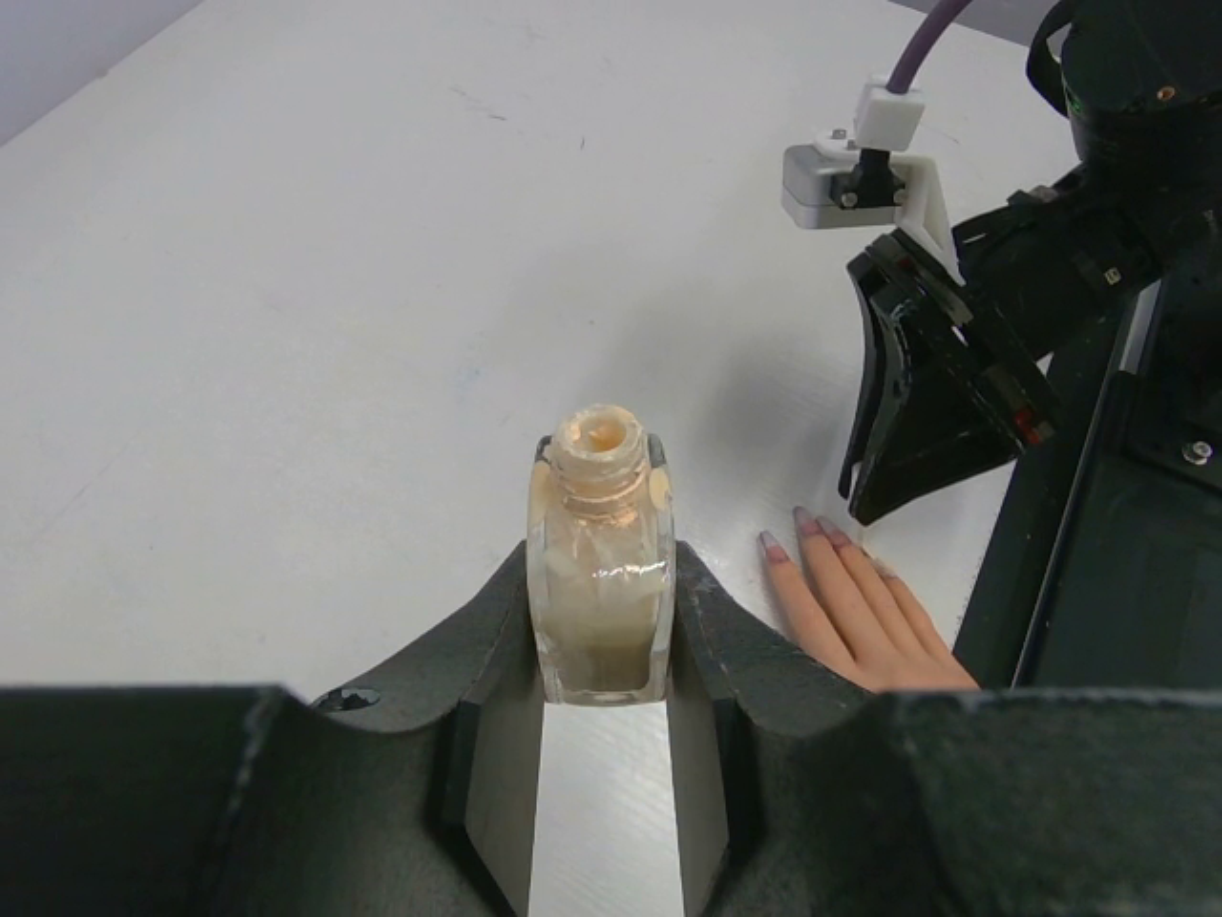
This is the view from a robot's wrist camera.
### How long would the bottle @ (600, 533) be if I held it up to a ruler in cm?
4.6

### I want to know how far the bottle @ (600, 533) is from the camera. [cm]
10.6

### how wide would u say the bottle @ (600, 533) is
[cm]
2.1

